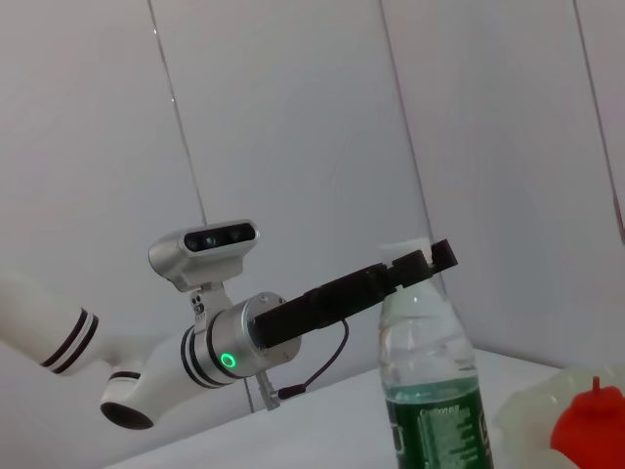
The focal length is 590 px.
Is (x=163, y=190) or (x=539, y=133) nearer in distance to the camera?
(x=539, y=133)

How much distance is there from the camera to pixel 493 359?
85.9cm

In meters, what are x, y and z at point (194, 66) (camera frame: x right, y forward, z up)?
(-0.179, 0.854, 0.243)

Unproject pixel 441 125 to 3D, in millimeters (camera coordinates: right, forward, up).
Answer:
(183, 884, 164)

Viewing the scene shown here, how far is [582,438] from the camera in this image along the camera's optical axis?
0.468 metres

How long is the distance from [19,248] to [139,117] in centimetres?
23.4

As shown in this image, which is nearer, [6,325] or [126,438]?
[6,325]

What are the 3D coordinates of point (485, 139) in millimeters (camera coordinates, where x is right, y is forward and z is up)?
(222, 793, 129)

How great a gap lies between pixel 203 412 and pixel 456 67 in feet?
1.973

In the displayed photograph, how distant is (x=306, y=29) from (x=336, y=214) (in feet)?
0.943

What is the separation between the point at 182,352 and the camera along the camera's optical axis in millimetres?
450

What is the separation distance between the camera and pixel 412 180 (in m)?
0.976

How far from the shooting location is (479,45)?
0.759 metres

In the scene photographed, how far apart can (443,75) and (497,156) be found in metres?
0.154

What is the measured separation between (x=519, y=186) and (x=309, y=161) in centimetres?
31.7

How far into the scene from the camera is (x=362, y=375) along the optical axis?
36.39 inches

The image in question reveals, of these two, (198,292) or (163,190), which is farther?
(163,190)

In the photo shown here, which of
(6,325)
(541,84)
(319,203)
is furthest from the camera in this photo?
(319,203)

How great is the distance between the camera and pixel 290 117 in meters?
0.904

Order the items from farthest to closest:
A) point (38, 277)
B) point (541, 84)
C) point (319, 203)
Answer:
1. point (319, 203)
2. point (38, 277)
3. point (541, 84)

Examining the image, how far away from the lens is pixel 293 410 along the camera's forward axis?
83.4cm

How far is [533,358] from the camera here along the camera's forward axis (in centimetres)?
81.3

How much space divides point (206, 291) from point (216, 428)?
44.1 cm
